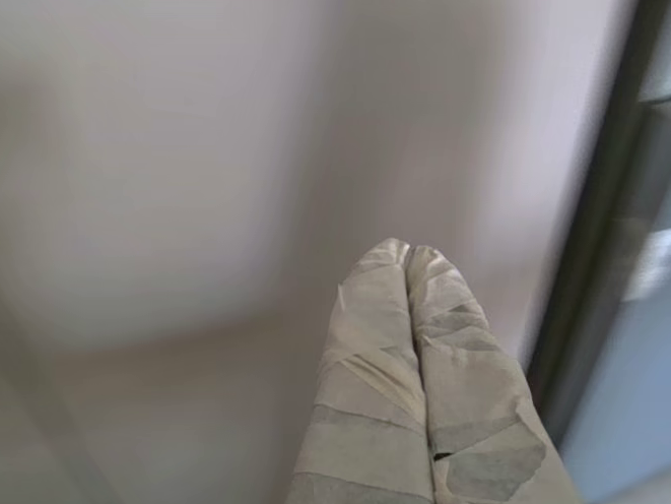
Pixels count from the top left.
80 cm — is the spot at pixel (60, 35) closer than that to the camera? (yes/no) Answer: yes
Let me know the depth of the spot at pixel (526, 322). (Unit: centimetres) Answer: 80.0 cm
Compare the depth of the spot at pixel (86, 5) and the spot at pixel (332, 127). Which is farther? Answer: the spot at pixel (332, 127)
